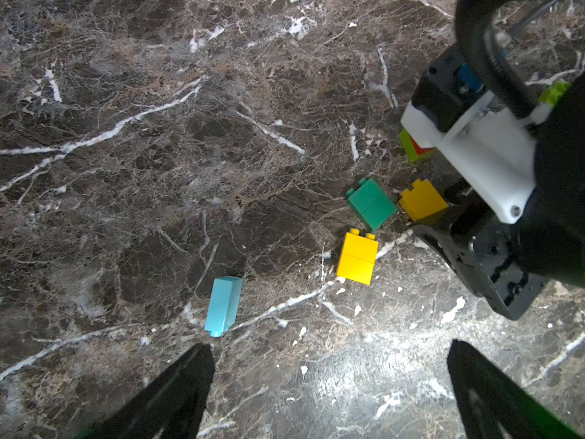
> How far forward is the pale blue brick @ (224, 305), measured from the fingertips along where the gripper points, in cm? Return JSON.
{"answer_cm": 8.5}
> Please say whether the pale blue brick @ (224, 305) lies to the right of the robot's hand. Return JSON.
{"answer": false}
